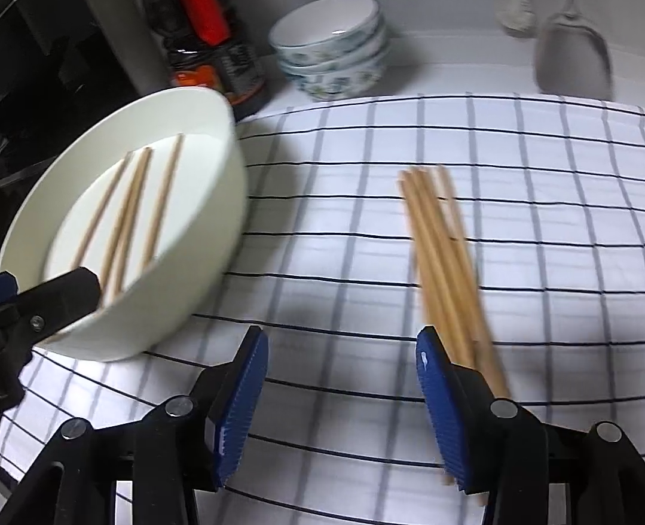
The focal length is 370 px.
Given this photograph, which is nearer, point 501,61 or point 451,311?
point 451,311

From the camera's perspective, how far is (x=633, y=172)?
9.44 inches

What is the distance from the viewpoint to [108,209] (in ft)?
1.13

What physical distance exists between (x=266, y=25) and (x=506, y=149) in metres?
0.33

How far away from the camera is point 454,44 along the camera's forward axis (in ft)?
1.19

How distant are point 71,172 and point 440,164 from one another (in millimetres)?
409

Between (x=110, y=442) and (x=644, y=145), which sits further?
(x=644, y=145)

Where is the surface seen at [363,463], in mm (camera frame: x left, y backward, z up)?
(-22, -190, -117)

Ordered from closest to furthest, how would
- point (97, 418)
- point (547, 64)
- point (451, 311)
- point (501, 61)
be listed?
point (451, 311)
point (97, 418)
point (547, 64)
point (501, 61)

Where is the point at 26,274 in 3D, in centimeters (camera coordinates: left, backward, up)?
(32.0, -30.2, -1.5)

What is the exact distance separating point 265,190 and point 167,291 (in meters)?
0.14

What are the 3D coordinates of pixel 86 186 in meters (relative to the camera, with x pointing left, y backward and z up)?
(0.292, -0.379, 0.090)

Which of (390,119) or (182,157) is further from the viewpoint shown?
(182,157)

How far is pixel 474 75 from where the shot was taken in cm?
36.4

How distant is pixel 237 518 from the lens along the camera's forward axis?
0.18m

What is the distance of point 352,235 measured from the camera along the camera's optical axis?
27.8 centimetres

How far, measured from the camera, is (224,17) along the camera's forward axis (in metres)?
0.32

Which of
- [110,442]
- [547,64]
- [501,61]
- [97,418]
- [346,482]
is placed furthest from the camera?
[501,61]

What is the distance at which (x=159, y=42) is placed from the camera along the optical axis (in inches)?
16.66

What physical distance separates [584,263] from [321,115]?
0.891ft

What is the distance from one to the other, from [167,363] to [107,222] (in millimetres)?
173

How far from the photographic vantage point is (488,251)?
9.55 inches

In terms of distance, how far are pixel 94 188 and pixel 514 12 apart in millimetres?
529
